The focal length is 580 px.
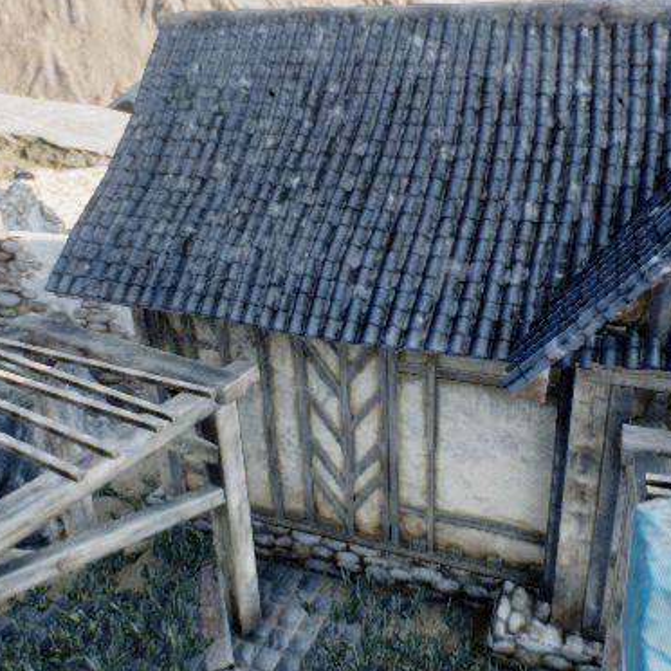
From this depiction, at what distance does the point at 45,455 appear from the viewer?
4.74 metres

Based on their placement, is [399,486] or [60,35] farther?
[60,35]

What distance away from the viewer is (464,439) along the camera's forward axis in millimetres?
6062

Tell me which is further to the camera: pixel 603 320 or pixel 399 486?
pixel 399 486

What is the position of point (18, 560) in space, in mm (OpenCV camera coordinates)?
(-2138, 1514, 4597)

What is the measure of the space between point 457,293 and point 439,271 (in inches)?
11.8

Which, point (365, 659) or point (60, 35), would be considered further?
point (60, 35)

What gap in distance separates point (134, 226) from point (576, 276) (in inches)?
190

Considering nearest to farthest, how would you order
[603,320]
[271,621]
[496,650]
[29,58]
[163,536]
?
[603,320]
[496,650]
[271,621]
[163,536]
[29,58]

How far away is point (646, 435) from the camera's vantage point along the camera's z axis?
427 cm

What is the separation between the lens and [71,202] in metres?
17.3

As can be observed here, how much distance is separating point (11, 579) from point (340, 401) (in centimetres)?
316

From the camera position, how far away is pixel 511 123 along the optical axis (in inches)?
220

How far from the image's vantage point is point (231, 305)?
240 inches

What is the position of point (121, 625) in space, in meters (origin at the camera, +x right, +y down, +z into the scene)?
(-2.18, 3.01, 6.94)

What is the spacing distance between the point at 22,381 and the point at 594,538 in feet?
17.8

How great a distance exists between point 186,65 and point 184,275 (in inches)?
117

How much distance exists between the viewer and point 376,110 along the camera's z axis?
6.27 m

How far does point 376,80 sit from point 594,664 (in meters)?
6.43

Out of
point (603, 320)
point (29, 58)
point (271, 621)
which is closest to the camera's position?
point (603, 320)

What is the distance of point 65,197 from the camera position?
1713 centimetres

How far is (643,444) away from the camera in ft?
13.7

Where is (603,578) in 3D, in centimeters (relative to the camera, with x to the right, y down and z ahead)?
(257, 229, 545)
